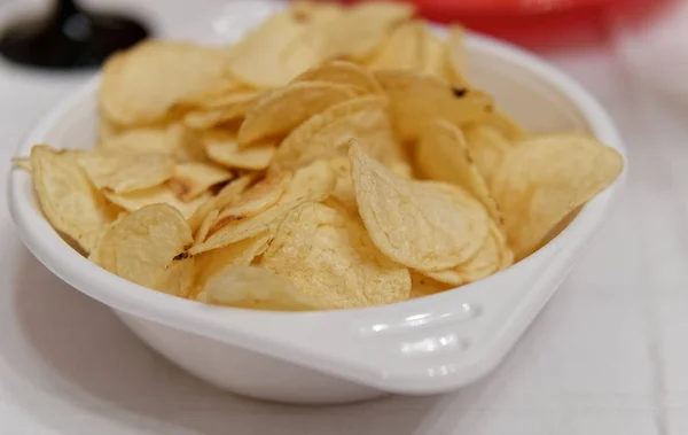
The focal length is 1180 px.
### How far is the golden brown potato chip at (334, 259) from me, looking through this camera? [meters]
Maybe 0.358 m.

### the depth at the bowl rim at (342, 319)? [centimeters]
32.3 cm from the camera.

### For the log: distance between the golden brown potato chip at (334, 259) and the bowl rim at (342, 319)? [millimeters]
39 mm or so.

